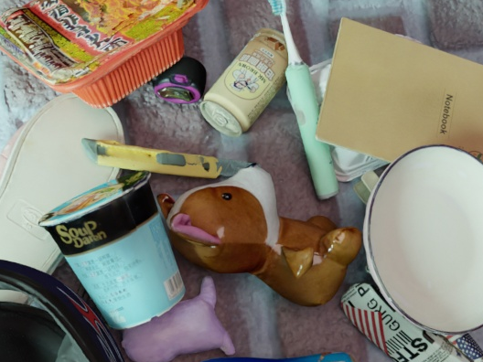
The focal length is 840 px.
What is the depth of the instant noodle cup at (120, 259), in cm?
77.0
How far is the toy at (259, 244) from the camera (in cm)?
82.9
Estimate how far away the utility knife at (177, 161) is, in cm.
86.8
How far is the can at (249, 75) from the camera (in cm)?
90.4
